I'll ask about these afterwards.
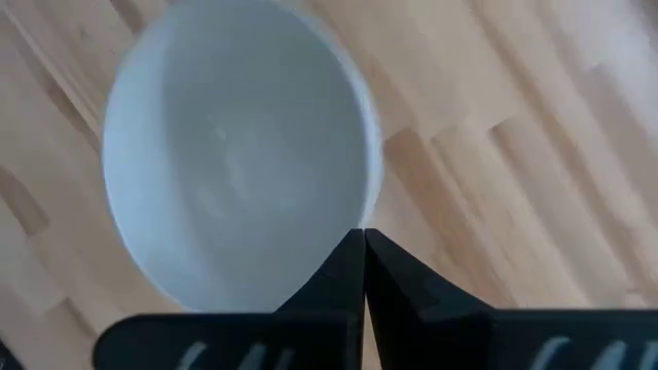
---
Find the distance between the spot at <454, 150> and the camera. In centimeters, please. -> 31.0 centimeters
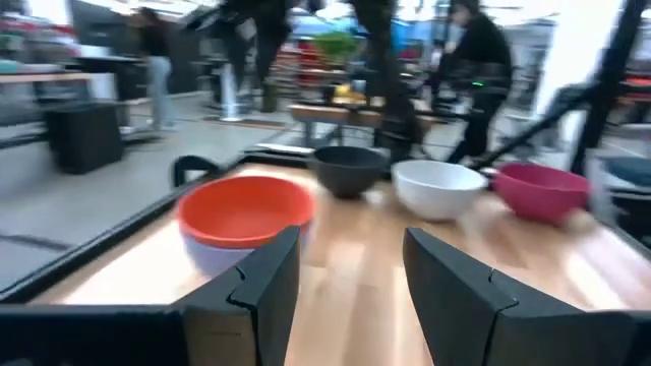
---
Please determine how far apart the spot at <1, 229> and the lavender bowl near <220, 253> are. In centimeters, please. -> 270.5 centimeters
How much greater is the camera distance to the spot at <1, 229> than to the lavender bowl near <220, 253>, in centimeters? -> 180.9 centimeters
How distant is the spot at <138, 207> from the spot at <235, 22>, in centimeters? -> 255.8 centimeters
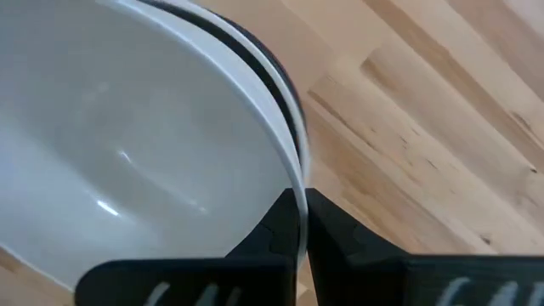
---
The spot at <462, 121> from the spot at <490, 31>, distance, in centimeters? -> 8.2 centimeters
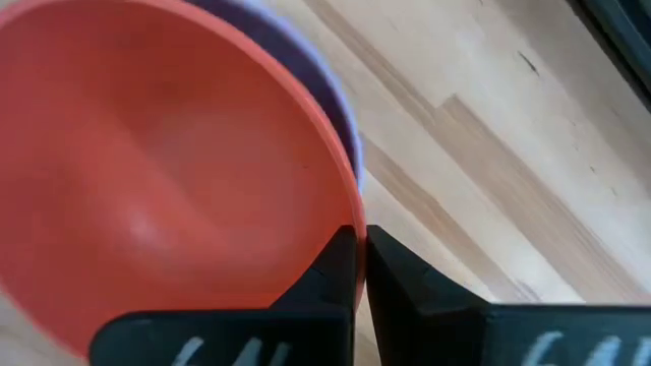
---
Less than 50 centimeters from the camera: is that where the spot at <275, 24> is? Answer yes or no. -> yes
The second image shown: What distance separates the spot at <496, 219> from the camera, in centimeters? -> 58.4 centimeters
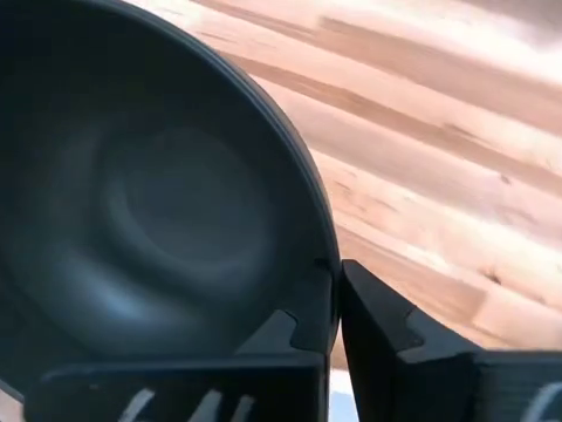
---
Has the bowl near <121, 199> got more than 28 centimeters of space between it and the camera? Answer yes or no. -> no
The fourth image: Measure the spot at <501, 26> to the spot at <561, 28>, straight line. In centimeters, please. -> 3.2 centimeters
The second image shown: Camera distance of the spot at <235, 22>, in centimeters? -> 38.9 centimeters
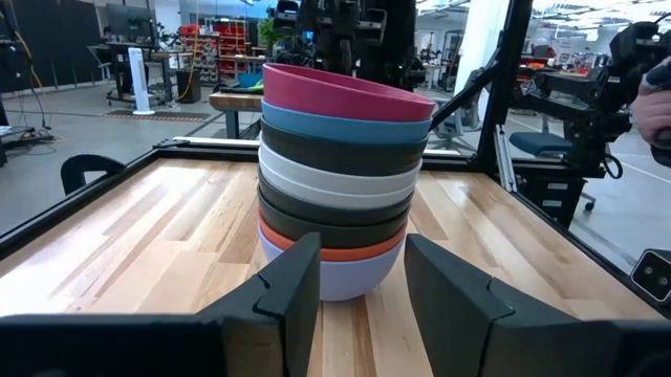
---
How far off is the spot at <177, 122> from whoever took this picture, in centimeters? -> 477.9 centimeters
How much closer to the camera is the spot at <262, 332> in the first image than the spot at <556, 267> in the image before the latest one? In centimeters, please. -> 27.9 centimeters
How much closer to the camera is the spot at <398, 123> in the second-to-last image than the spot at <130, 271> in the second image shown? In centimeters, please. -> 5.1 centimeters
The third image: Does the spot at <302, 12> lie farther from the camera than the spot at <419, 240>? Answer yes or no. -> no
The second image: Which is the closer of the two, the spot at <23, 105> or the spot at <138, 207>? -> the spot at <138, 207>
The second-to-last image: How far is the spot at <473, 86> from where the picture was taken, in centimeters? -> 31.3 centimeters
